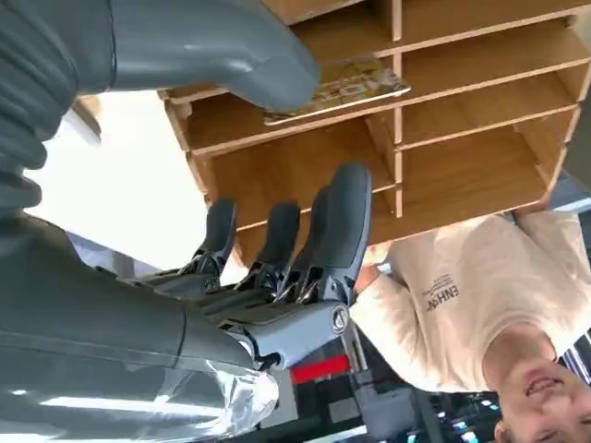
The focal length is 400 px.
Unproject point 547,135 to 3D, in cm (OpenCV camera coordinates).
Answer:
(15.5, -5.3, 23.9)

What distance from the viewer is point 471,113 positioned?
0.697ft

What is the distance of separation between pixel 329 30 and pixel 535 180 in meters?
0.169

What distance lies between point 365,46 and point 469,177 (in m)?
0.129

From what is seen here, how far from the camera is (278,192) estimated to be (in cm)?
24.0

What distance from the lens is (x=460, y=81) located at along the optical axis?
0.189 meters

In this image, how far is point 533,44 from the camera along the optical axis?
0.195 meters

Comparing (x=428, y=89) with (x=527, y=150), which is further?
(x=527, y=150)

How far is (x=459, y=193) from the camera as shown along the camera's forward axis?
0.834ft

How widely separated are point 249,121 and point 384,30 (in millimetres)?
73

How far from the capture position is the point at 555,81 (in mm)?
215

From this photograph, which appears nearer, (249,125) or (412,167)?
(249,125)

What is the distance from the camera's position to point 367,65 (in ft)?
0.543

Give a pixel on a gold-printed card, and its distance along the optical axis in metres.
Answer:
(343, 84), 0.157 metres

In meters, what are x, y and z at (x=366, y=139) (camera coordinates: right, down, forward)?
(0.044, -0.050, 0.246)

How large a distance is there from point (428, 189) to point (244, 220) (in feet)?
0.395

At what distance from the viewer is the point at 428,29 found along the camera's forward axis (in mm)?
173
